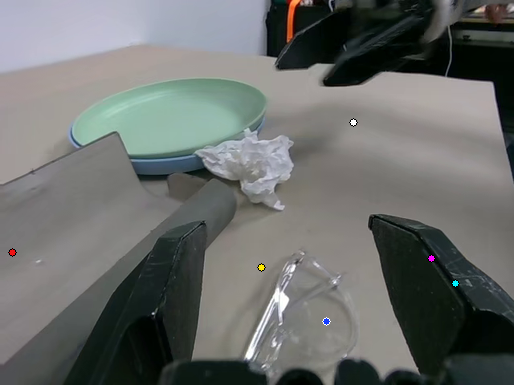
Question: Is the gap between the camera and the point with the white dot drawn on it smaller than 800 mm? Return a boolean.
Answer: true

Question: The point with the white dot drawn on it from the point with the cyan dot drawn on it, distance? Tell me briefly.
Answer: I'd say 327 mm.

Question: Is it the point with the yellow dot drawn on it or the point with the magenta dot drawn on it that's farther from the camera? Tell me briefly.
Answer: The point with the yellow dot drawn on it is the more distant one.

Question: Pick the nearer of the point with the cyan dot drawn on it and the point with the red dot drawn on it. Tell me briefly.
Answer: It's the point with the cyan dot drawn on it.

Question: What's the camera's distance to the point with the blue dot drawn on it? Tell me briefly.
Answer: 160 mm.

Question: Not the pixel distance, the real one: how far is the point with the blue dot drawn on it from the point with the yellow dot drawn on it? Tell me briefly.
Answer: About 48 mm apart.

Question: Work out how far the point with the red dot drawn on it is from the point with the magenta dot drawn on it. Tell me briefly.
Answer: About 217 mm, straight-line.

